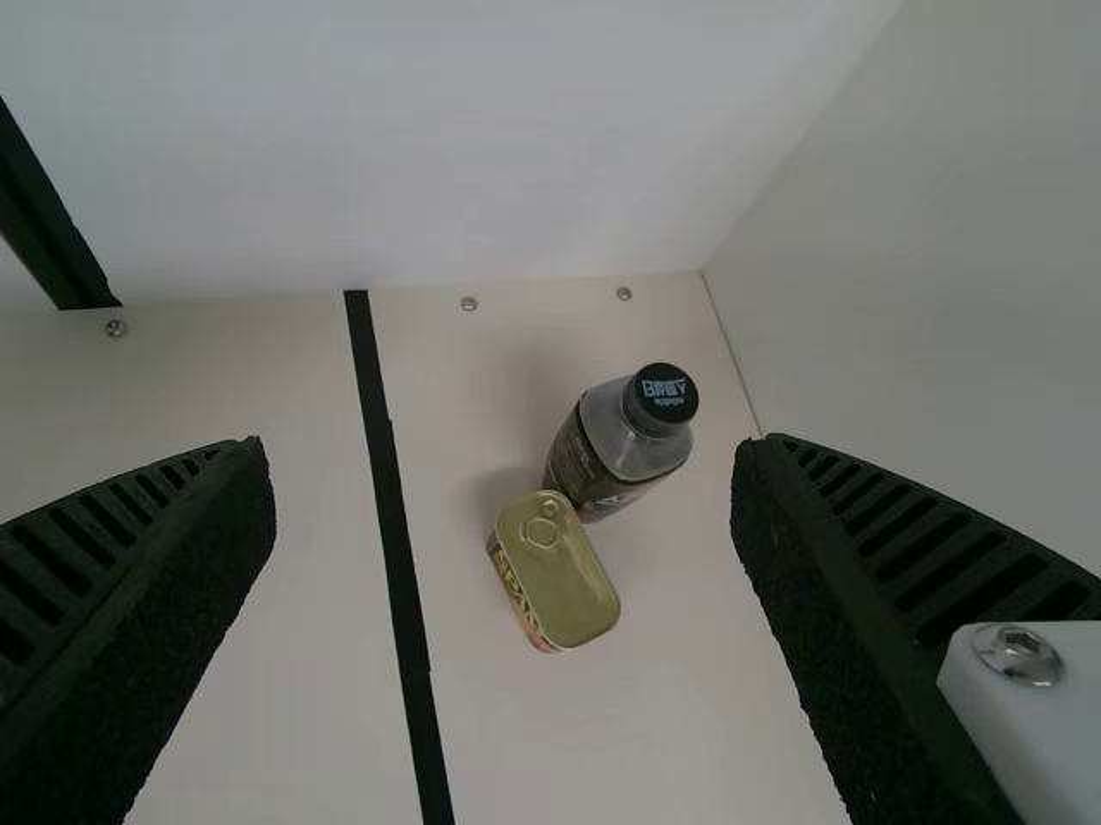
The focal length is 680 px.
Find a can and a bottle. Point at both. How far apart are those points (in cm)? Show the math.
Can: pixel (556, 583), depth ≈ 43.2 cm
Bottle: pixel (625, 437), depth ≈ 38.7 cm
Offset across the image ≈ 10.3 cm
Depth offset = 43.2 − 38.7 = 4.5 cm
Straight-line distance = √(offset across the image² + depth offset²) = √(10.3² + 4.5²) = 11.2 cm
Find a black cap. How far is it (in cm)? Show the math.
Pixel: (659, 396)
Opposite edges: (633, 426), (685, 374)
Size in the image = √((685 − 633)² + (426 − 374)²) = 74 px
Actual size ≈ 4.2 cm
Distance from the camera = focal length × actual size ÷ size in the image = 680 × 4.2 ÷ 74 = 38.6 cm
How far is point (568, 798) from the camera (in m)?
0.42
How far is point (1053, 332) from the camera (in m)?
0.34
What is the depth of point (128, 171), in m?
0.38
